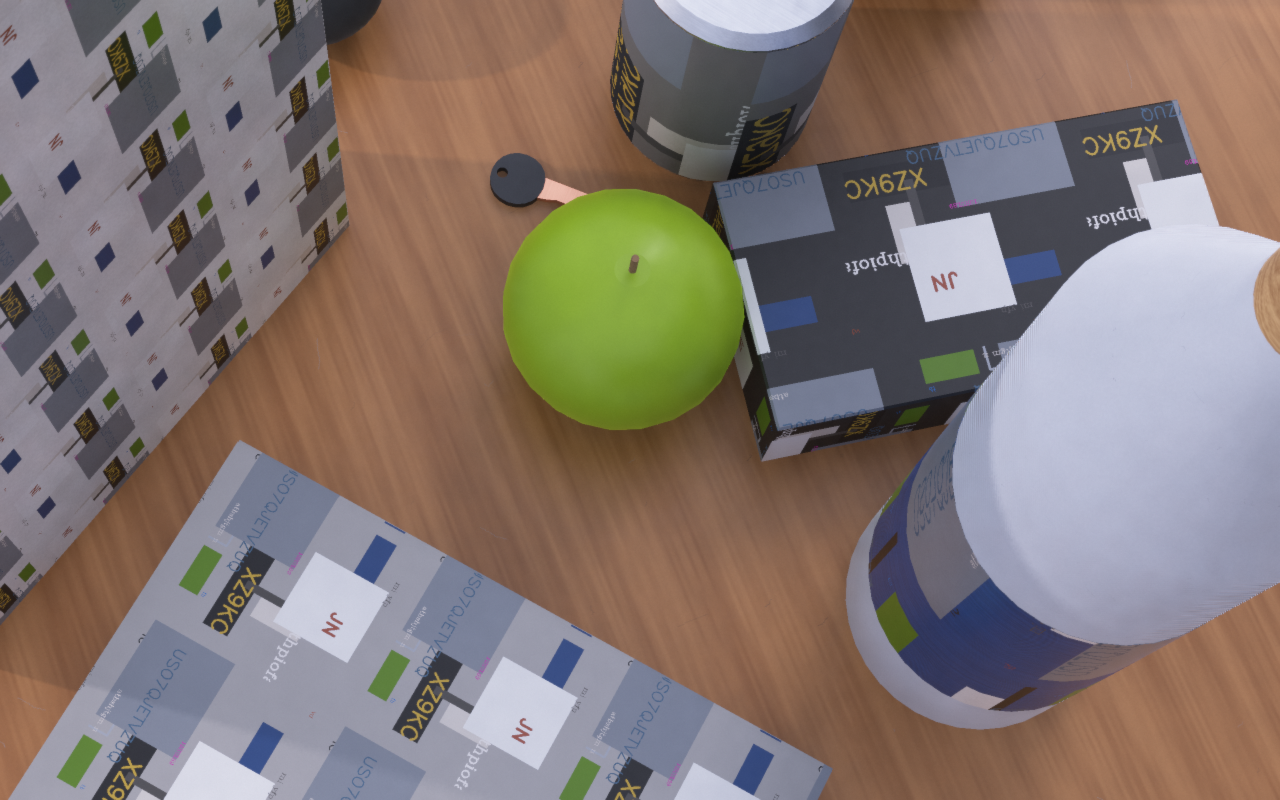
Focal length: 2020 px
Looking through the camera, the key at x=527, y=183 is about 28.4 inches away.
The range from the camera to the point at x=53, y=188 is 19.2 inches.
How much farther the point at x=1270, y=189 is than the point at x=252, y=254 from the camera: 4.2 inches.
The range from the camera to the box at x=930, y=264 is 27.1 inches.
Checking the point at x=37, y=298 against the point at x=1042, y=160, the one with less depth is the point at x=37, y=298.
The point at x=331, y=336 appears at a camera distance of 27.6 inches.
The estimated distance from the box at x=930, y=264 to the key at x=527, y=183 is 5.8 inches.
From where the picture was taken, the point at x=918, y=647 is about 24.5 inches away.
